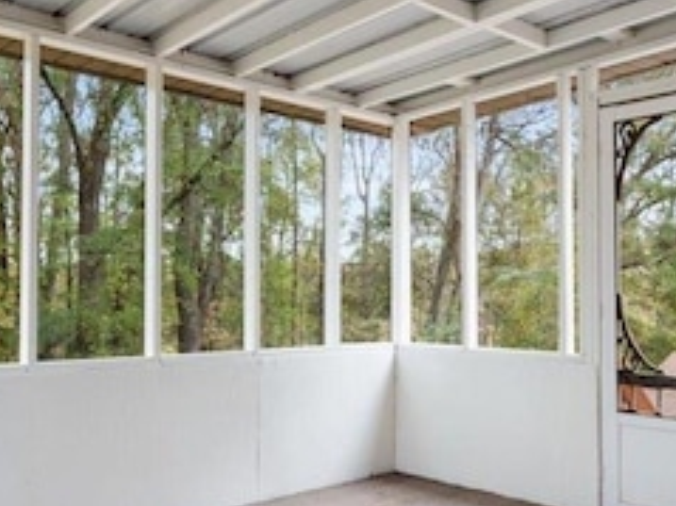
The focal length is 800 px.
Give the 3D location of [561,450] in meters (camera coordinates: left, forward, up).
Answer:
(-1.33, 4.85, -1.20)

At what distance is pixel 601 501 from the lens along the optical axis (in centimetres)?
466

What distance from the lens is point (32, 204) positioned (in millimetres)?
4038

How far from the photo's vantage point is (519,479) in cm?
506

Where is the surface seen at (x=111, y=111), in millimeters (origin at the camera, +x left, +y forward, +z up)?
(1307, 4556, 806)

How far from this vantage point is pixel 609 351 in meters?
4.67

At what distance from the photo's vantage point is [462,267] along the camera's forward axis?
18.3ft

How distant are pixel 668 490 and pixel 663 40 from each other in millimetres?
2410

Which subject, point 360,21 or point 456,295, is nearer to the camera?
point 360,21

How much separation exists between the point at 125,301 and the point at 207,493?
4.12 feet

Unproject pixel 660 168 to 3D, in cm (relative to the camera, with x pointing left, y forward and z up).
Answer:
(-178, 456, 46)

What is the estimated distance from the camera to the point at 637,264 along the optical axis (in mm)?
4584

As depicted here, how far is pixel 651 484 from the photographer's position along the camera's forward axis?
446 centimetres

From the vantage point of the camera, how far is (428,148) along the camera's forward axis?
5919 millimetres

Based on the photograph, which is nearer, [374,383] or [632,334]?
[632,334]

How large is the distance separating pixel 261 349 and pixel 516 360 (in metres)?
1.63

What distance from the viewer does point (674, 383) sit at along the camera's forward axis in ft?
14.5

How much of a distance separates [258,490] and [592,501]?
6.55ft

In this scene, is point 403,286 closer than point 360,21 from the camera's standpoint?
No

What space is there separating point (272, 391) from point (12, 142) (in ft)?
7.22

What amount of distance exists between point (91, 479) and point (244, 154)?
2205 millimetres
